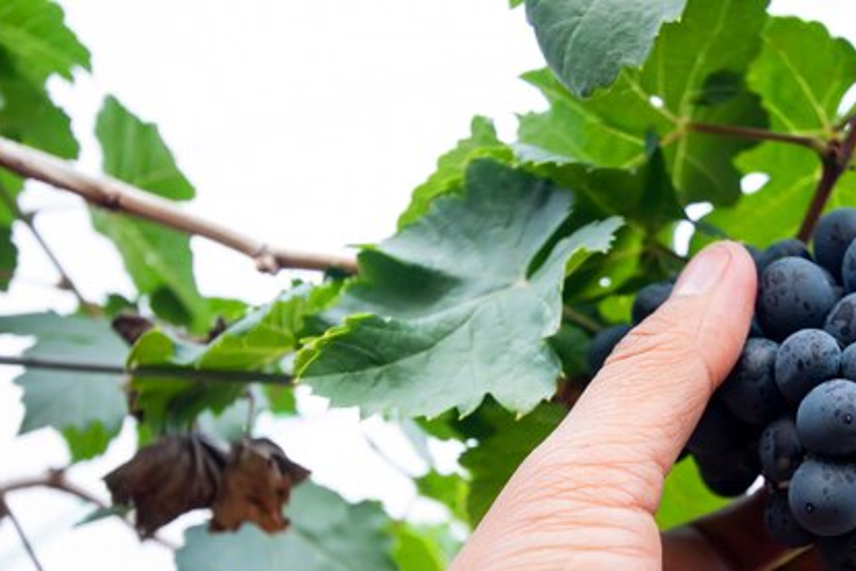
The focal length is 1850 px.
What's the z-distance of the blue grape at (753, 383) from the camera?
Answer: 47.9 cm.
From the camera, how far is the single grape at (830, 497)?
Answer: 45.1 cm.
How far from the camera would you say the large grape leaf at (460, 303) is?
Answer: 51.1 cm.
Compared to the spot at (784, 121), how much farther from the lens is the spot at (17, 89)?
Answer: 11.4 cm.
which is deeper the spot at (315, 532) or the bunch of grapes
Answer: The spot at (315, 532).
